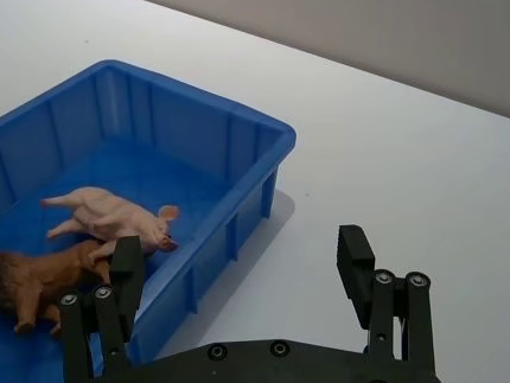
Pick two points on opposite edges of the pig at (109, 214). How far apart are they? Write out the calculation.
Real size ≈ 4.2 cm
Edge pixels: (109, 192), (109, 255)
Apparent size = 255 - 192 = 63 px
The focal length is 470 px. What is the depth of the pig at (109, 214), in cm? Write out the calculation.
Depth = focal length × real size / apparent size = 470 × 4.2 / 63 = 31.3 cm
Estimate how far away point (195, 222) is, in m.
0.34
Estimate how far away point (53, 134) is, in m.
0.35
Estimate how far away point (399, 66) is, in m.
0.51
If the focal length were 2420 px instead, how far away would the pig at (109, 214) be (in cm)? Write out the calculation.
Depth = focal length × real size / apparent size = 2420 × 4.2 / 63 = 161.3 cm
